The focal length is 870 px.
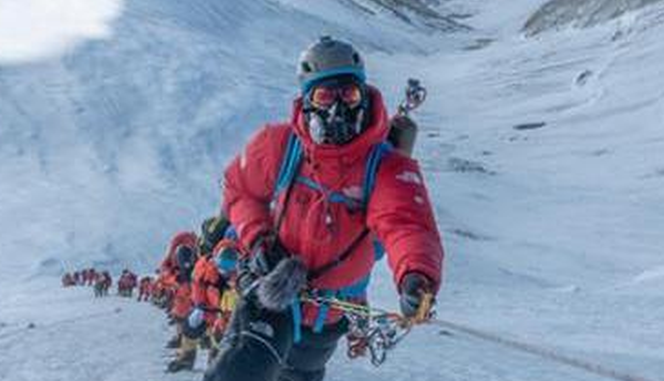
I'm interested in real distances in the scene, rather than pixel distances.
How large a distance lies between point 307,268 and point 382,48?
157 feet

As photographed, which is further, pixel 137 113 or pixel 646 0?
pixel 646 0

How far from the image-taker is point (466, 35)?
223 ft

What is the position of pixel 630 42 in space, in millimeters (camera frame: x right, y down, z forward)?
(13597, -6746, 40371)

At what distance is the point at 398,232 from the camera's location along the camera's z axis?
3.59m

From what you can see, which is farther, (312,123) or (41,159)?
(41,159)

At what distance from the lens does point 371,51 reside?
4859cm

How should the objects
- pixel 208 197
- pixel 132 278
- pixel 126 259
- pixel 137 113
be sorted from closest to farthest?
pixel 132 278 → pixel 126 259 → pixel 208 197 → pixel 137 113

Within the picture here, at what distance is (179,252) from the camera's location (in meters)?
7.02

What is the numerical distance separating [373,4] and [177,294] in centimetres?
6337

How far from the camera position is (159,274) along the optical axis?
812 centimetres

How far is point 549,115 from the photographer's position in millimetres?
33176

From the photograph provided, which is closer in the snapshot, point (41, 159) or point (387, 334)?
point (387, 334)

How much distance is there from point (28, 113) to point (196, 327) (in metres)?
17.3

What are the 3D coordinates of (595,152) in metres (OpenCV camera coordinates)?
(8.23, -1.20, 27.61)

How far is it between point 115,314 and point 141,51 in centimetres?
1961

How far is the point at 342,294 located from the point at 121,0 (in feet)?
97.5

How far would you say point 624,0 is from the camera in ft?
159

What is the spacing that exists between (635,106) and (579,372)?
2564 centimetres

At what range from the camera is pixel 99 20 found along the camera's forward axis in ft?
93.9

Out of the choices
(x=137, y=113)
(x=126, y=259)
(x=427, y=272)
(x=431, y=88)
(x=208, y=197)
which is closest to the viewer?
(x=427, y=272)

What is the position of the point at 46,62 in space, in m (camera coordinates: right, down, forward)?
(-8.18, -3.66, 24.76)

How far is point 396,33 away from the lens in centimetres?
5832
